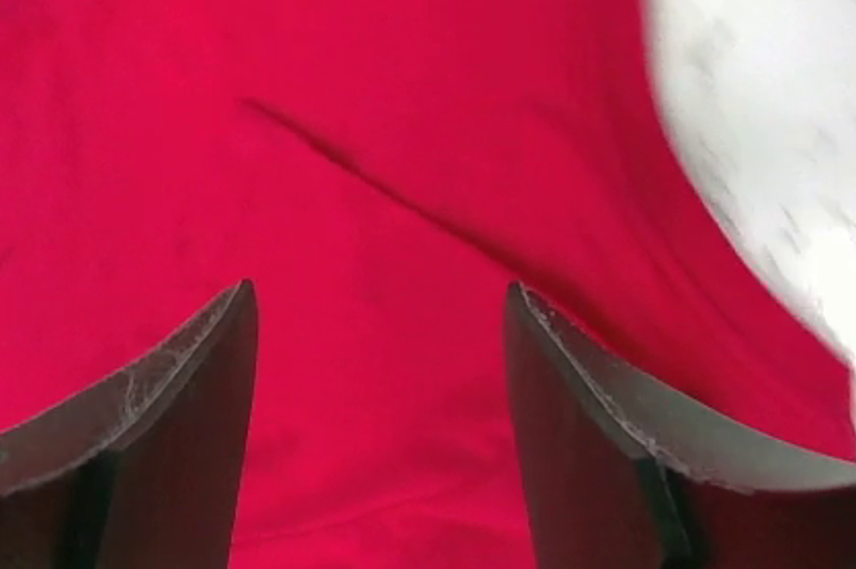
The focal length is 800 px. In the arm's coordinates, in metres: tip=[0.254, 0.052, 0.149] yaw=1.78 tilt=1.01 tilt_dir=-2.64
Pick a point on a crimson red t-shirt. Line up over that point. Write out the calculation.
Crimson red t-shirt: at (343, 80)
Where the gripper would land: (546, 285)
Offset right in the picture ≈ -0.073 m
Offset up in the picture ≈ 0.076 m
Picture right, in the arm's axes = (cos(yaw), sin(yaw)) = (cos(1.78), sin(1.78)) = (-0.208, 0.978)
Picture up, in the arm's axes = (-sin(yaw), cos(yaw)) = (-0.978, -0.208)
Move = offset right · picture right + offset up · picture up = -0.073 · (-0.208, 0.978) + 0.076 · (-0.978, -0.208) = (-0.059, -0.087) m
Goal = tip + move = (0.254, 0.052) + (-0.059, -0.087) = (0.195, -0.035) m
Length of the move = √((-0.059)² + (-0.087)²) = 0.105 m
Lined up to begin with (within 0.02 m)? 0.105 ≥ 0.02, so no
